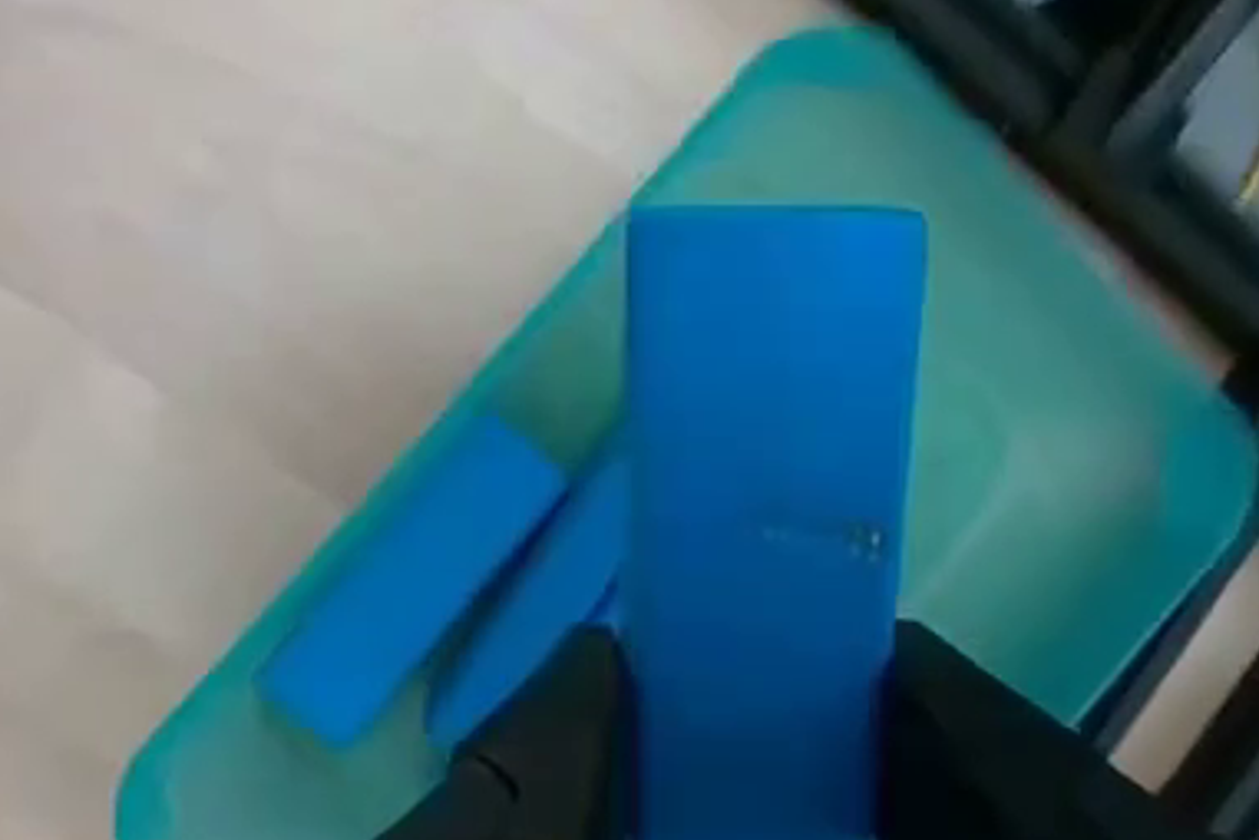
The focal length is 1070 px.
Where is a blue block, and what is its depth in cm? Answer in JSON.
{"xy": [774, 292], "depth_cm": 7.3}
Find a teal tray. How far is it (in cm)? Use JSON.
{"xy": [1082, 454], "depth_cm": 25.5}
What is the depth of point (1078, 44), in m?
0.232
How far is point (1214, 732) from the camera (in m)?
0.278
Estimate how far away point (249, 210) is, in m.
0.222
